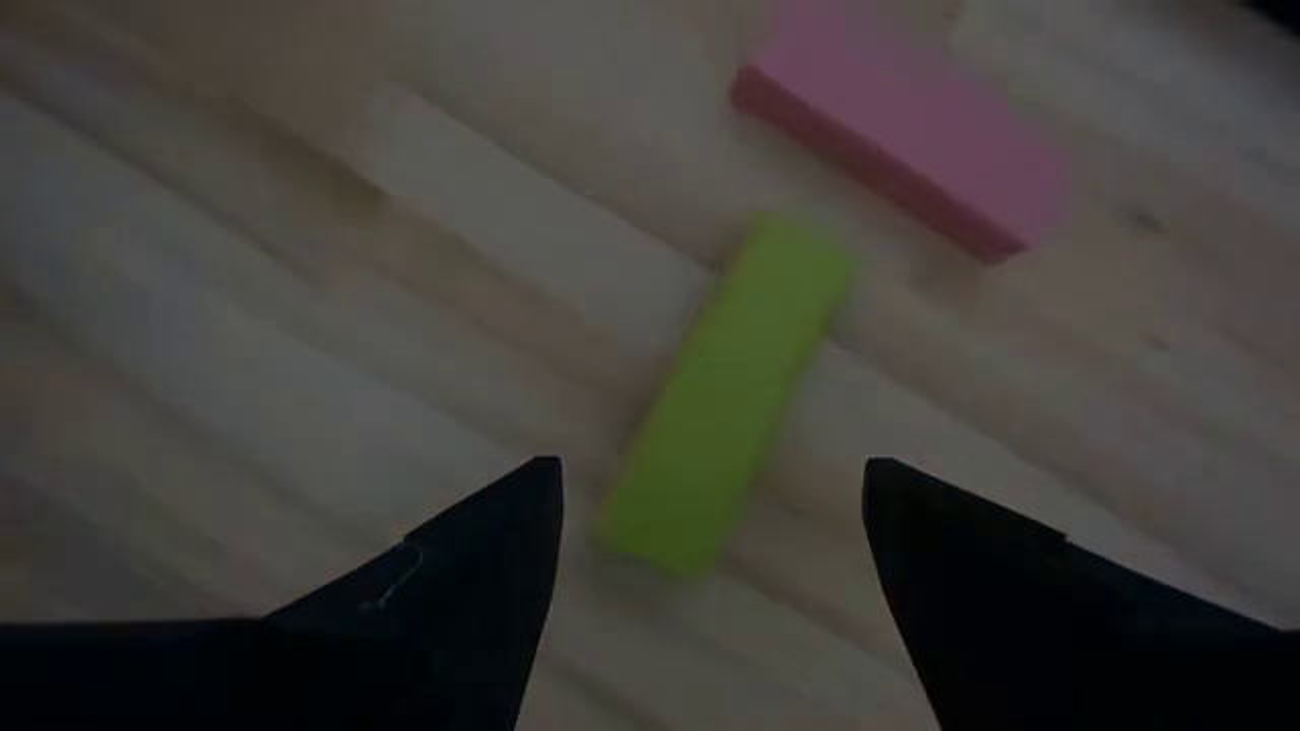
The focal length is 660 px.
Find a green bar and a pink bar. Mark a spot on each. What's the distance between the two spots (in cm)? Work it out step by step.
Green bar: at (726, 396), depth ≈ 13.3 cm
Pink bar: at (902, 124), depth ≈ 14.2 cm
Offset in the image plane ≈ 7.0 cm
Depth offset = 14.2 - 13.3 = 0.9 cm
Total distance = √(offset in the image plane² + depth offset²) = √(7.0² + 0.9²) = 7.1 cm
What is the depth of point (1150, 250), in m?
0.154
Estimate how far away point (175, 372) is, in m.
0.142
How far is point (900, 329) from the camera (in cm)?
15.0
